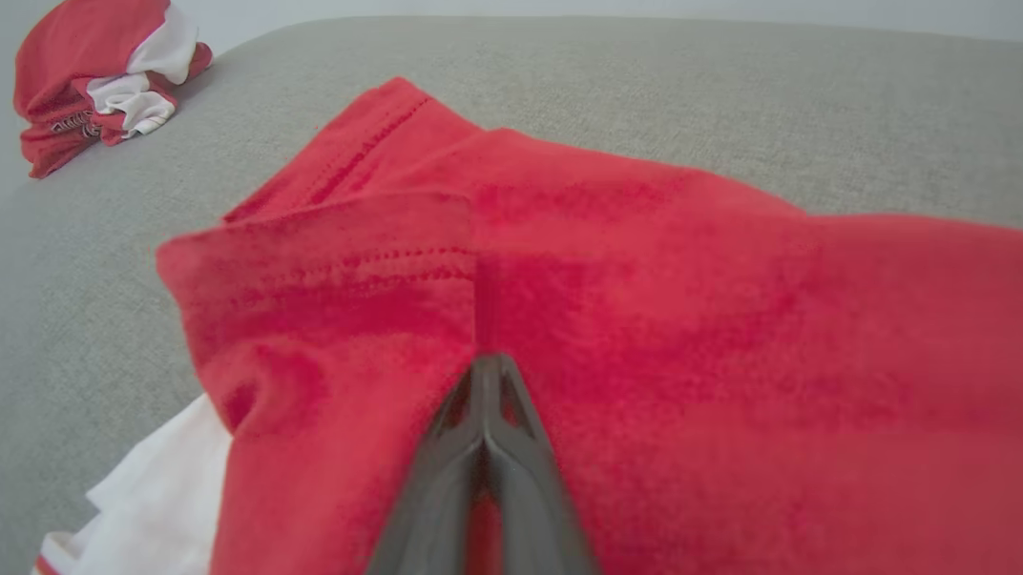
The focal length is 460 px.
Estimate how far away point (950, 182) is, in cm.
12.4
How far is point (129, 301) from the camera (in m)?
0.190
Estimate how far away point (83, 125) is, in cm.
31.9
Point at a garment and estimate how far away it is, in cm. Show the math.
Pixel: (108, 53)
Edge pixels: (22, 115), (187, 17)
Apparent size = √((187 - 22)² + (115 - 17)²) = 192 px
Real size ≈ 13.2 cm
Distance = focal length · real size / apparent size = 460 · 13.2 / 192 = 31.6 cm
